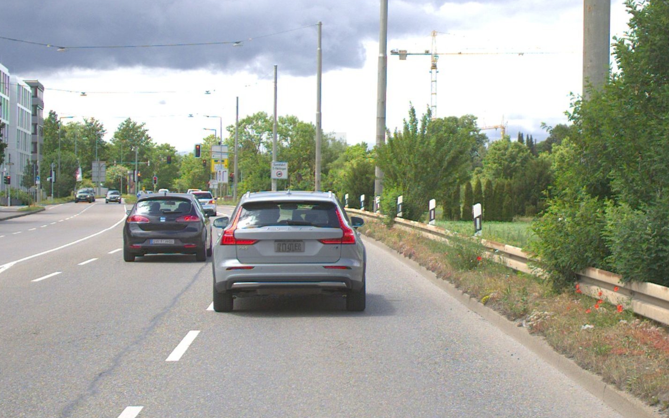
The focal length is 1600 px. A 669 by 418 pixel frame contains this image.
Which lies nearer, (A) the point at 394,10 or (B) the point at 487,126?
(B) the point at 487,126

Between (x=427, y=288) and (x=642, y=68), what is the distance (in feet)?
37.5

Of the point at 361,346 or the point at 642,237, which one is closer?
the point at 642,237

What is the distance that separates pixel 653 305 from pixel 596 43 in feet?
14.0

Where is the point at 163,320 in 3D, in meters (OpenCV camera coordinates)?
(-1.97, 1.27, 18.43)

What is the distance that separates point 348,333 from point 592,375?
5.10m

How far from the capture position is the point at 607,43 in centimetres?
1749

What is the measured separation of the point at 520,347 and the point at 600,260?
5.58ft

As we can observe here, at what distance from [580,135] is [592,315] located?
248cm

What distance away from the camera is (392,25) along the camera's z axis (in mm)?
51771

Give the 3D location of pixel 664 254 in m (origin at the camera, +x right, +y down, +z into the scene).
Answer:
(2.88, 0.39, 13.98)

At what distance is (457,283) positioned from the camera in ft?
78.9

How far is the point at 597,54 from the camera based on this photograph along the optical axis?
57.3 ft

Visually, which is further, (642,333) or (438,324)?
(438,324)

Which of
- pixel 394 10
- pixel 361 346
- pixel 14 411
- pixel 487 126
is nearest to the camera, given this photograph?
pixel 14 411

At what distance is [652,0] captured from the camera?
44.7 ft

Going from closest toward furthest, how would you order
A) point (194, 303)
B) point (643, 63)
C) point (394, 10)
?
point (643, 63) → point (194, 303) → point (394, 10)

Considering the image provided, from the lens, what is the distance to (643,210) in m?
14.9

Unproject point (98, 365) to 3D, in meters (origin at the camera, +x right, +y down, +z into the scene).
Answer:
(-2.04, 1.34, 13.80)

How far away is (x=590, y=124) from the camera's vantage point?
17.0m

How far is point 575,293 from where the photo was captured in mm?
17303

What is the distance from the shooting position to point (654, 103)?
1414 centimetres

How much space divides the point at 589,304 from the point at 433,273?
11.6 meters
